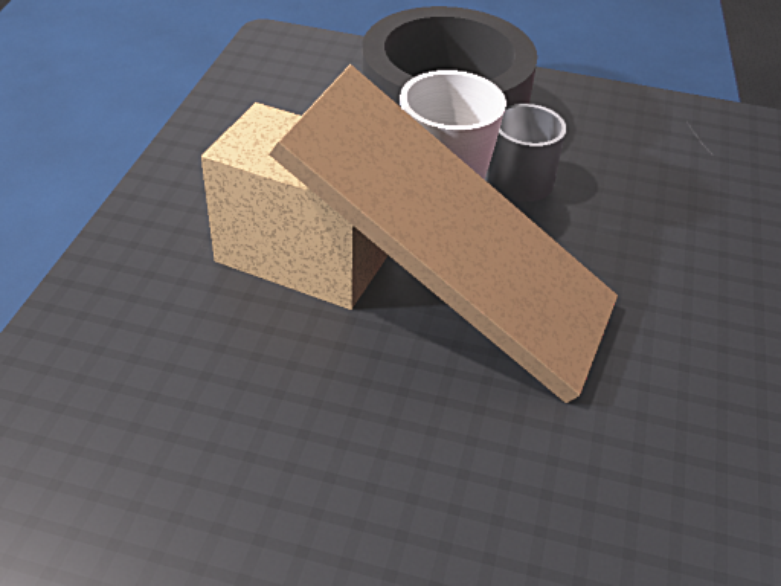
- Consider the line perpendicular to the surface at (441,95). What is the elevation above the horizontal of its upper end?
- 6°
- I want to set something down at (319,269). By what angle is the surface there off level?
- 90°
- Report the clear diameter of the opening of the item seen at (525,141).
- 1.4 in
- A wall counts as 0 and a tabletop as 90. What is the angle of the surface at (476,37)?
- 0°
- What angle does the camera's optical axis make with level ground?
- 45°
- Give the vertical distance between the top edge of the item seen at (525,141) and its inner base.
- 1.2 in
